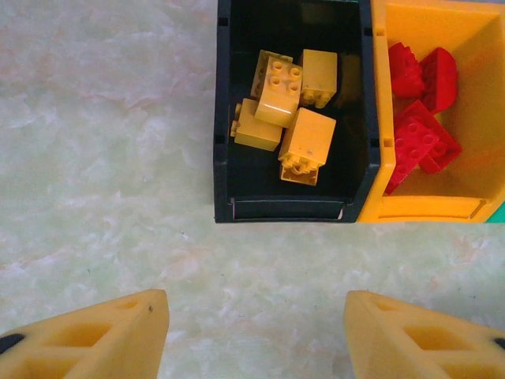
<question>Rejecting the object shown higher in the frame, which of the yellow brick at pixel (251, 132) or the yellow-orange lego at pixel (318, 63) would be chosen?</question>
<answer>the yellow brick</answer>
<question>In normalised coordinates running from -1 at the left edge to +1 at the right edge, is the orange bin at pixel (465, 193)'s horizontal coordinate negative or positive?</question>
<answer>positive</answer>
